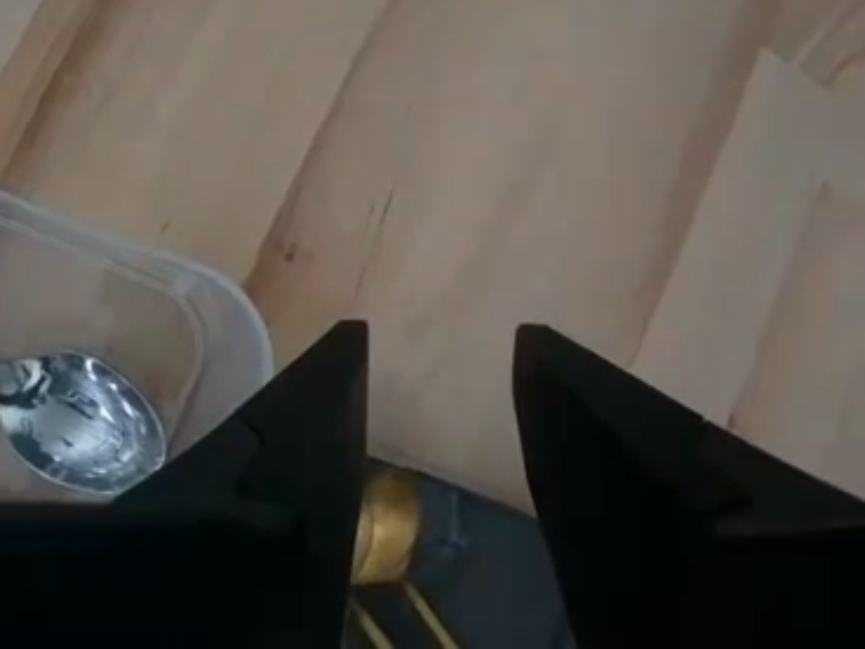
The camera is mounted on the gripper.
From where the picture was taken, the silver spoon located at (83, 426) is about 21 cm away.
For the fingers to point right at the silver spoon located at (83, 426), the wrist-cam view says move down.
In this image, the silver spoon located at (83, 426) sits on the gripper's left.
